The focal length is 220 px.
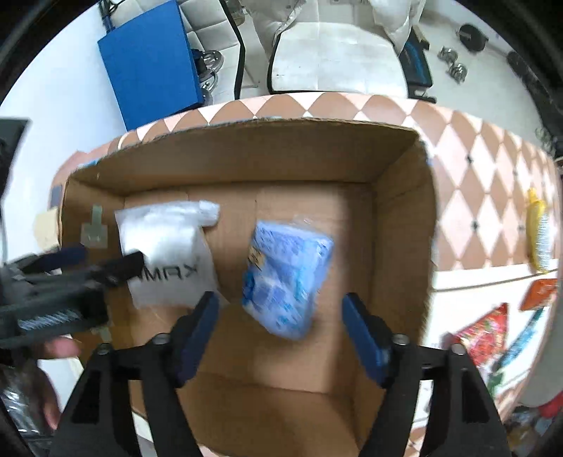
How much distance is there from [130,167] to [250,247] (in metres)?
0.14

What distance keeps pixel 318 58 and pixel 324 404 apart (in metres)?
0.81

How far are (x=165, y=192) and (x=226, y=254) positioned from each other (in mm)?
111

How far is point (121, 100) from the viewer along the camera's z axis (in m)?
0.47

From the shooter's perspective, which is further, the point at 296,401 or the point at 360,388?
the point at 296,401

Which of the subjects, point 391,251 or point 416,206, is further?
point 391,251

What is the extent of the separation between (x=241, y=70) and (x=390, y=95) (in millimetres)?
477

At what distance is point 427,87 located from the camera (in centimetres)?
74.2

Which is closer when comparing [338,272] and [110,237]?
[338,272]

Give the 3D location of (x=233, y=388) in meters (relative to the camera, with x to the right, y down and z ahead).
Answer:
(-0.056, 0.180, 0.212)

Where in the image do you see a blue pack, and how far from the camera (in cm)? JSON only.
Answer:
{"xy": [287, 278], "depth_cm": 17.6}

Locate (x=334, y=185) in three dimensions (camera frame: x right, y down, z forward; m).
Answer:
(0.053, -0.052, 0.202)

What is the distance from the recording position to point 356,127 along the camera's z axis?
100 millimetres

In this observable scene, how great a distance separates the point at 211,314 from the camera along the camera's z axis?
98mm

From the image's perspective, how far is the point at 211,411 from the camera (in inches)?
6.56

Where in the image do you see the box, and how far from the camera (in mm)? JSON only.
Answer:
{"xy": [401, 218], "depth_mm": 134}

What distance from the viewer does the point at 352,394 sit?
0.19 metres

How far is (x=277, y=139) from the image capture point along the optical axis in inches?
4.89

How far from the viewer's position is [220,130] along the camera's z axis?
11.3 centimetres
